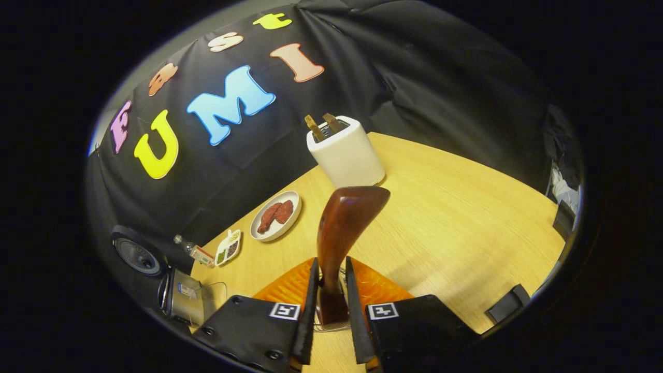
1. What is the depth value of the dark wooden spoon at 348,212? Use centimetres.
7.6 centimetres
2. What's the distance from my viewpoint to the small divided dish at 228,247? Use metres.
0.489 metres
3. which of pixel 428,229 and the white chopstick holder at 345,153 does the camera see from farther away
the white chopstick holder at 345,153
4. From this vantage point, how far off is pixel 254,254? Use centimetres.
40.1 centimetres
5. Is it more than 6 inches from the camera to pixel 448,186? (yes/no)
yes
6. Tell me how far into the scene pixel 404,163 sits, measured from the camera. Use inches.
14.3 inches
